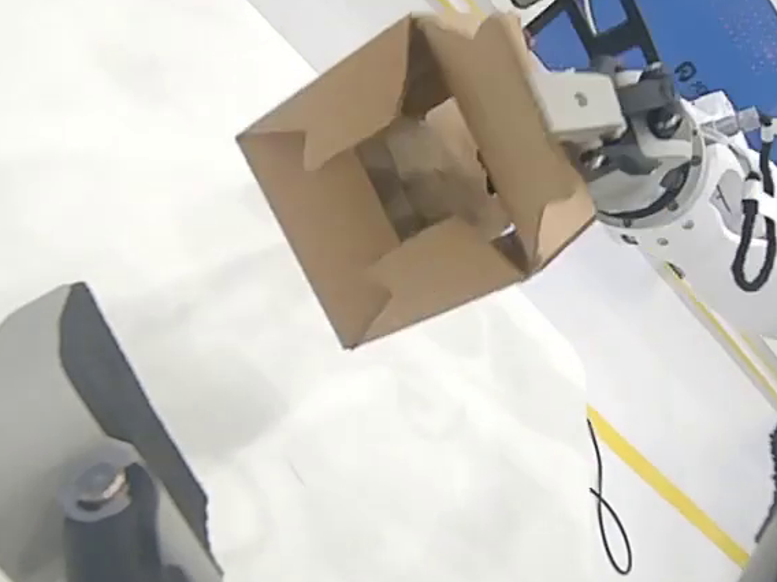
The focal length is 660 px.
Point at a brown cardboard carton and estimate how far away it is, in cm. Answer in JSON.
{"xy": [415, 178], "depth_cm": 21.1}
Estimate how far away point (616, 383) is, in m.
2.36
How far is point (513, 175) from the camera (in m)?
0.18
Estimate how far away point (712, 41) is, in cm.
285.3
